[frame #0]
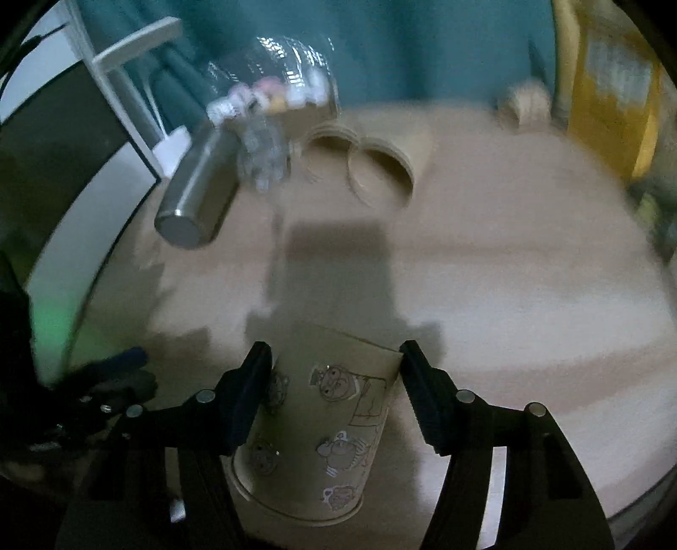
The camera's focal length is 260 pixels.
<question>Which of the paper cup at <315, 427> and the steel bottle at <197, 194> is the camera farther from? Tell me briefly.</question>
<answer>The steel bottle is more distant.</answer>
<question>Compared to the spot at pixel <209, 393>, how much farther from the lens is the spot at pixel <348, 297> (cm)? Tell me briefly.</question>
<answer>Around 13.3cm, I think.</answer>
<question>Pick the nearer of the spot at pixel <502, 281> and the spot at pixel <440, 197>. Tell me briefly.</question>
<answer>The spot at pixel <502, 281> is in front.</answer>
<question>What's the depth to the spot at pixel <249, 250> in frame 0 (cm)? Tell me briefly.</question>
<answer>26.6cm or so.</answer>
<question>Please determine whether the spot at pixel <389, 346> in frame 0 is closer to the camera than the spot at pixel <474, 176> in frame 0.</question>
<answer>yep</answer>
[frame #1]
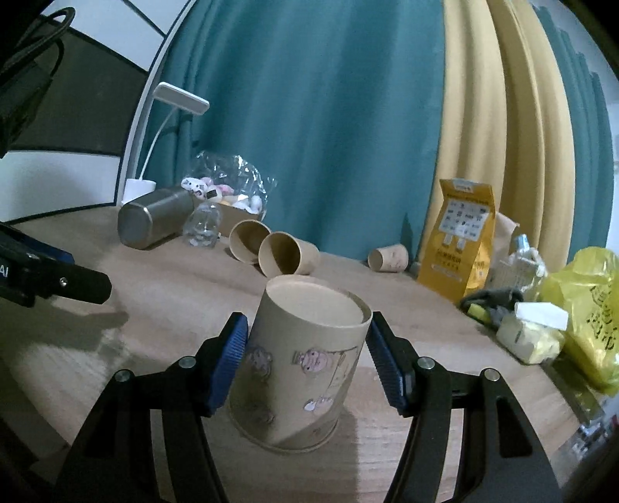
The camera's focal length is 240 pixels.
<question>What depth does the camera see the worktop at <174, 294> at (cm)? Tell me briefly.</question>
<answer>About 22.2cm.</answer>
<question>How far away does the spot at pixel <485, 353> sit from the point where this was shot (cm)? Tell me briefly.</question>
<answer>24.2cm, roughly.</answer>
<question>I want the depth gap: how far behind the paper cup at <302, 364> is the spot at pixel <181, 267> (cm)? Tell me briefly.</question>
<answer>The spot at pixel <181, 267> sits 19.6cm further back.</answer>
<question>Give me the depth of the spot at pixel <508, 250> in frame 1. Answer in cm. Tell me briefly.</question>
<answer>The depth is 42.9cm.</answer>
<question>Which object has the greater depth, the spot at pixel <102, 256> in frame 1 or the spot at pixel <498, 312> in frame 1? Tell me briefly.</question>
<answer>Looks like the spot at pixel <498, 312> in frame 1.</answer>
